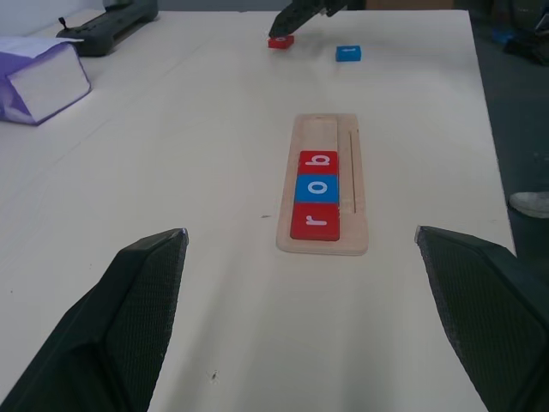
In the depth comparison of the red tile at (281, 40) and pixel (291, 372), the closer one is pixel (291, 372).
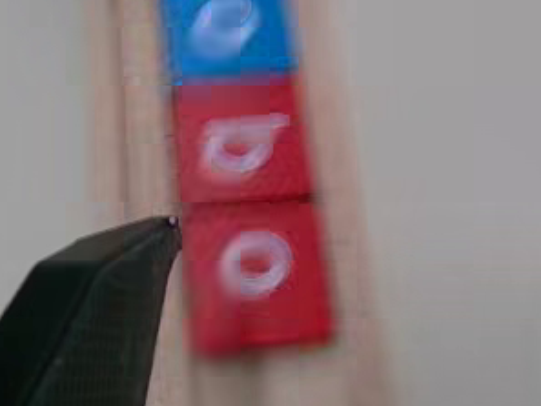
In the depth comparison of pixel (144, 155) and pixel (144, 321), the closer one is pixel (144, 321).
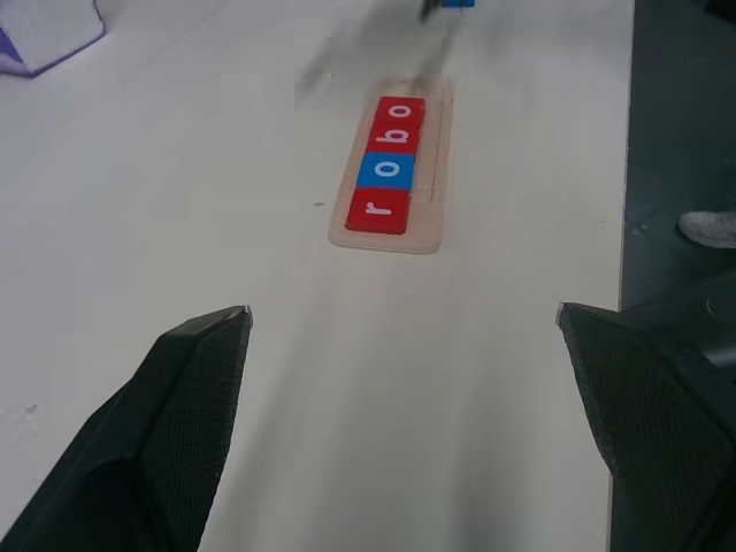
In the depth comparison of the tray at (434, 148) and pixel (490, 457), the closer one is pixel (490, 457).
